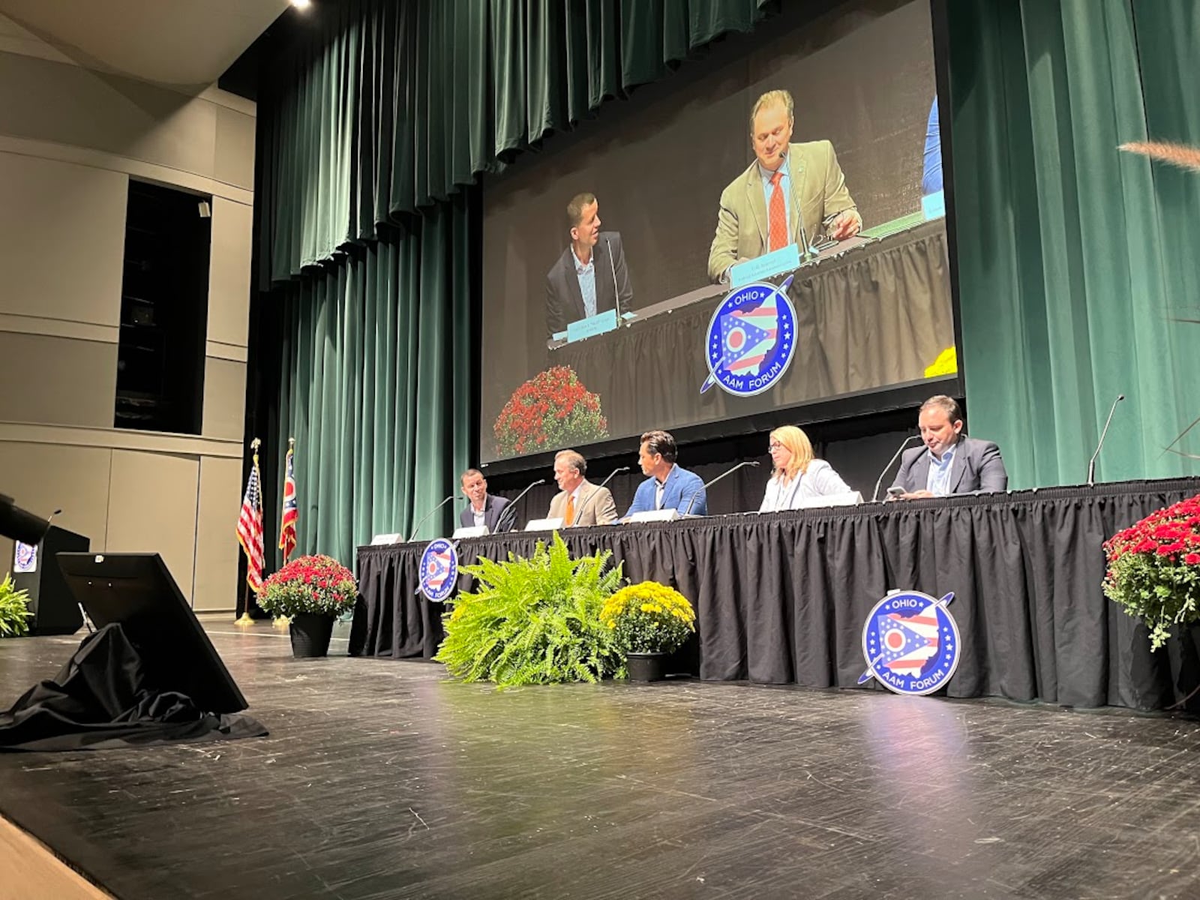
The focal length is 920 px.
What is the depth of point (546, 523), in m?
4.60
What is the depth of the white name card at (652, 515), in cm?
393.2
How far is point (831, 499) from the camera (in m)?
3.34
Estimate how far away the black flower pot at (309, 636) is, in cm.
514.5
